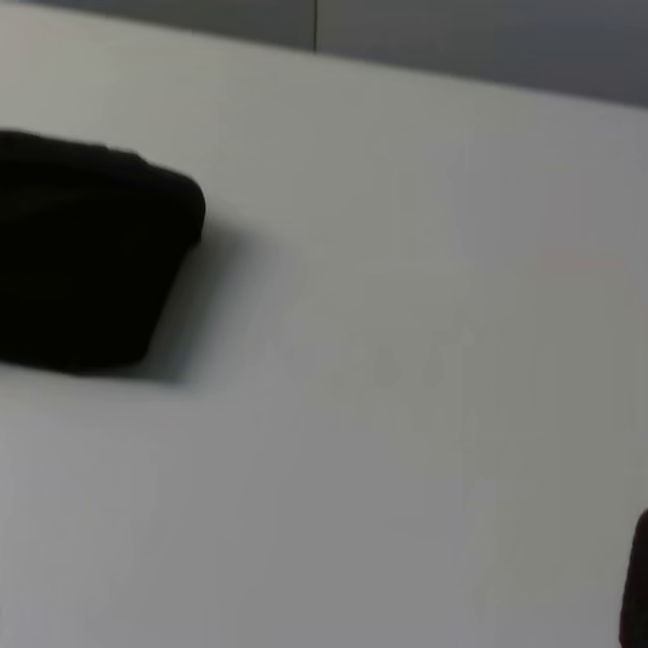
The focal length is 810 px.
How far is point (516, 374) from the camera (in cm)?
43.6
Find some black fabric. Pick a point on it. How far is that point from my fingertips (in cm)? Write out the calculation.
Where the fingertips would meet: at (307, 538), depth ≈ 12.0 cm
Black fabric: at (24, 249), depth ≈ 45.6 cm
Forward = object depth − fingertip depth = 45.6 − 12.0 = 33.6 cm
Right of the fingertips ≈ -14.4 cm
Down from the fingertips ≈ -7.6 cm
Total distance = √(forward² + right² + down²) = √(33.6² + (-14.4)² + (-7.6)²) = 37.3 cm
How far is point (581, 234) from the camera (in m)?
0.496
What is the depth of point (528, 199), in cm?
51.6
